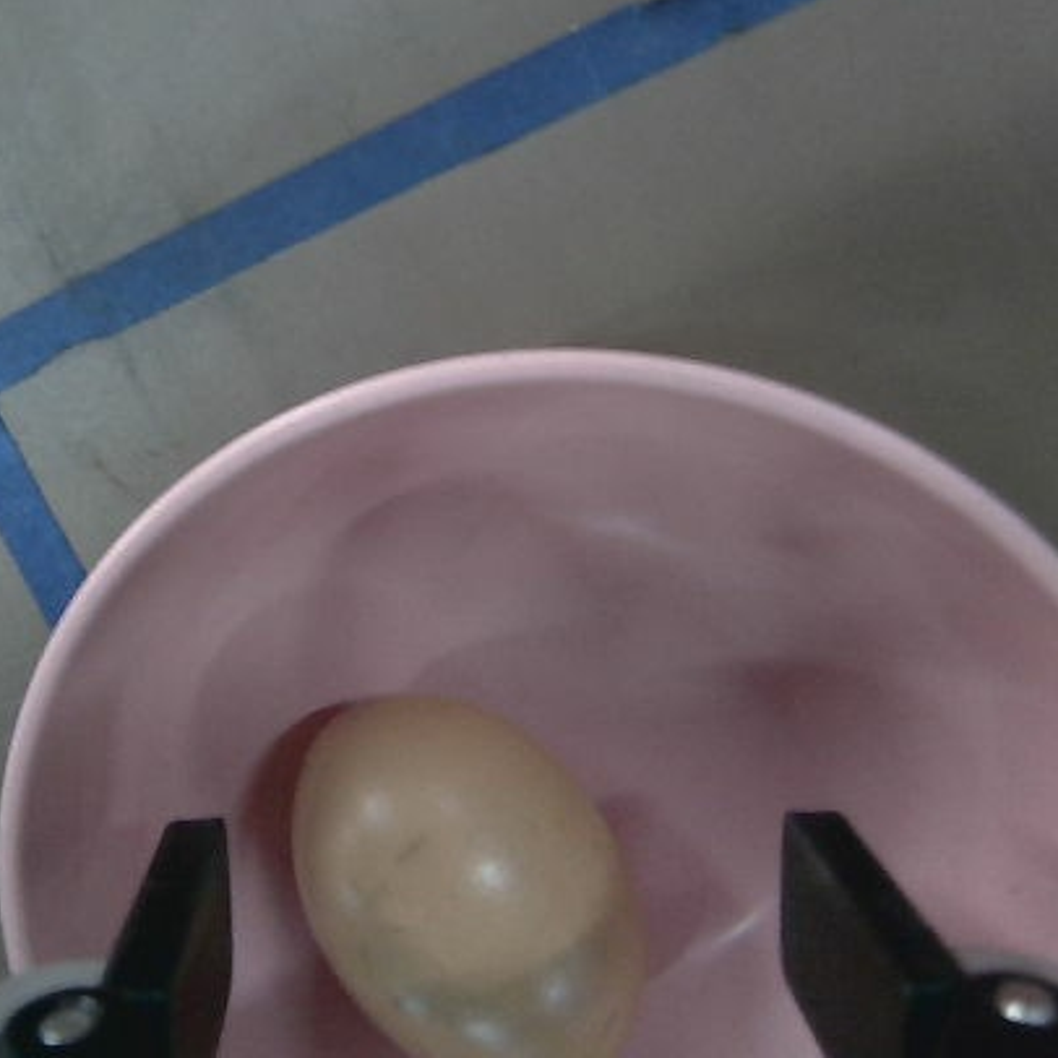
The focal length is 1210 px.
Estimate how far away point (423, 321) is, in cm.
17.4
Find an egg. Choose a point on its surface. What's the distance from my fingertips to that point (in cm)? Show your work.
Where the fingertips would meet: pixel (499, 869), depth ~ 16.0 cm
Egg: pixel (459, 869), depth ~ 15.5 cm
Forward = object depth - fingertip depth = 15.5 - 16.0 = -0.5 cm
Right of the fingertips ~ -0.5 cm
Down from the fingertips ~ -0.2 cm
Distance = sqrt(forward**2 + right**2 + down**2) = sqrt((-0.5)**2 + (-0.5)**2 + (-0.2)**2) = 0.7 cm
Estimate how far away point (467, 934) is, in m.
0.153
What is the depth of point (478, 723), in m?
0.165
